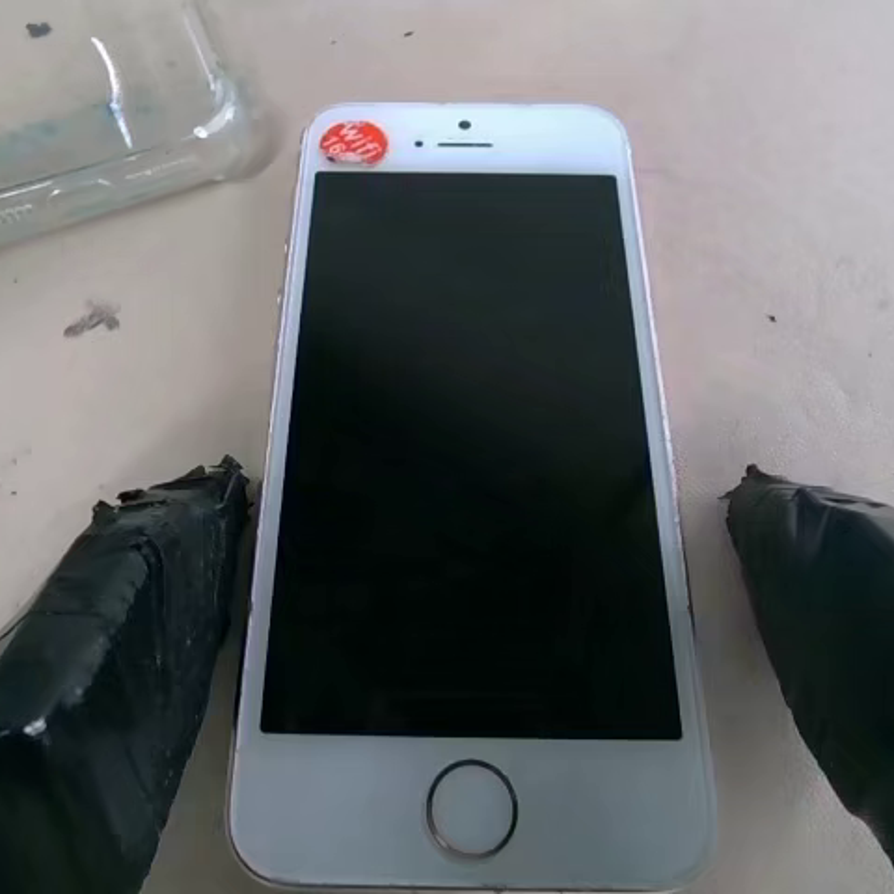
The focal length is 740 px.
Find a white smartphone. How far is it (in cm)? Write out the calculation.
Location: (464, 483)
Edge pixels: (263, 496), (673, 496)
Size in the image = 673 − 263 = 410 px
Actual size ≈ 5.1 cm
Depth = focal length × actual size ÷ size in the image = 740 × 5.1 ÷ 410 = 9.2 cm
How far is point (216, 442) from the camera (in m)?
0.104
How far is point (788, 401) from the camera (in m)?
0.106
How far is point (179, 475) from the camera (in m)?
0.101
